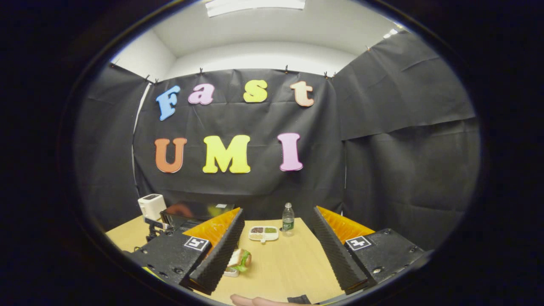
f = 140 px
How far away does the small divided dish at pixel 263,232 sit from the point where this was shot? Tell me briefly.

From the lens, the small divided dish at pixel 263,232 is about 66.0 cm away.

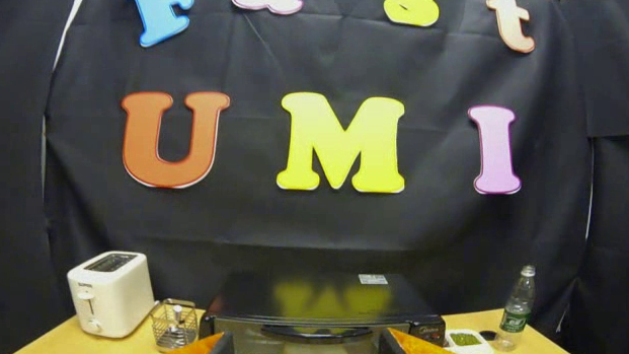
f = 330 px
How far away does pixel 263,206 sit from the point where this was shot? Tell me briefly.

From the lens, pixel 263,206 is about 78.2 cm away.

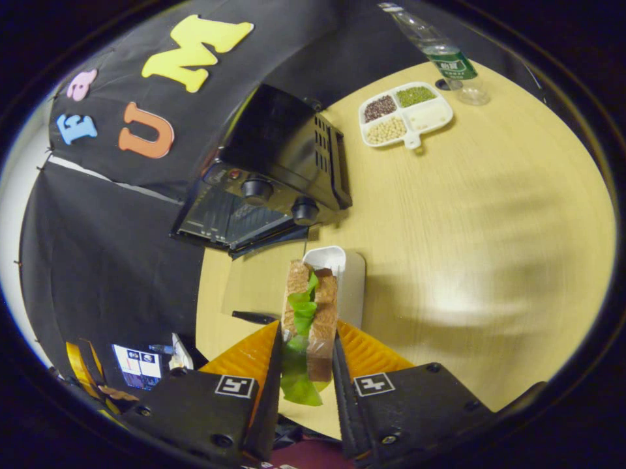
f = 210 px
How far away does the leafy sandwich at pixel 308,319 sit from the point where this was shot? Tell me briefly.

From the lens, the leafy sandwich at pixel 308,319 is about 11.8 cm away.

